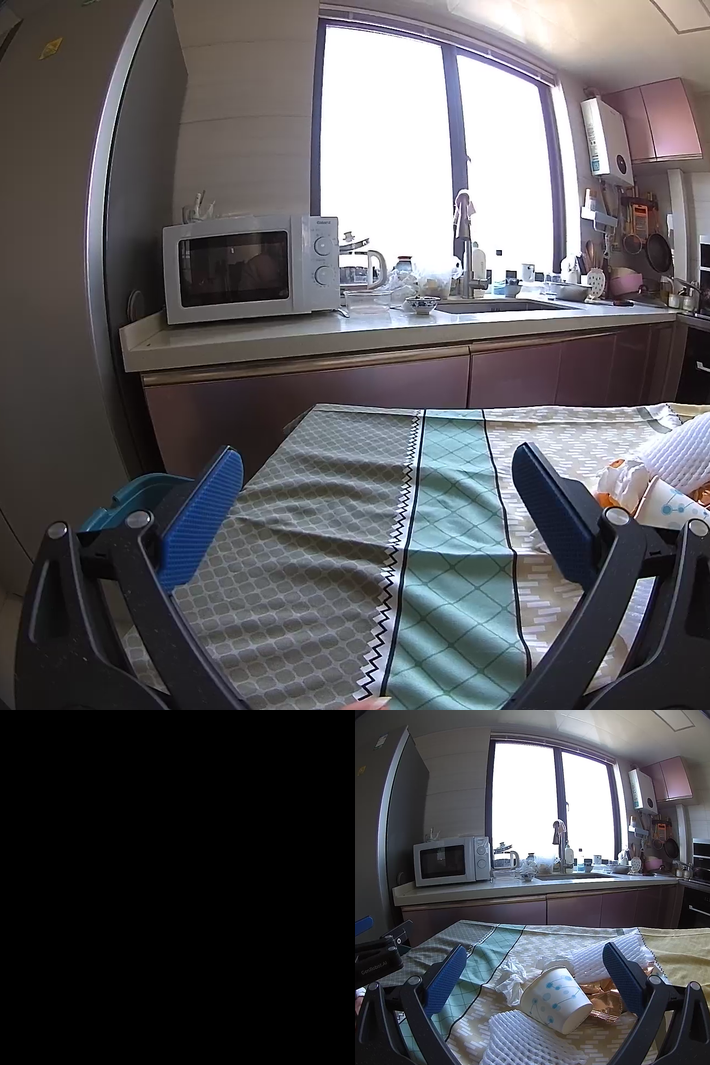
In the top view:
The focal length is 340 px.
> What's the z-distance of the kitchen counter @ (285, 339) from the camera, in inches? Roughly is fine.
25 in
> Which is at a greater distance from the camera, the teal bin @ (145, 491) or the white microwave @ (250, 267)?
the white microwave
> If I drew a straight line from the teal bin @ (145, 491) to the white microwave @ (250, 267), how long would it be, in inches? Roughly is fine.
22 in
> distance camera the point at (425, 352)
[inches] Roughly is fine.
28 in
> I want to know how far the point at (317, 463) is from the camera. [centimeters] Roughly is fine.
35 cm
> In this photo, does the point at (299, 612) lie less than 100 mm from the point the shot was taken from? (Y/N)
N
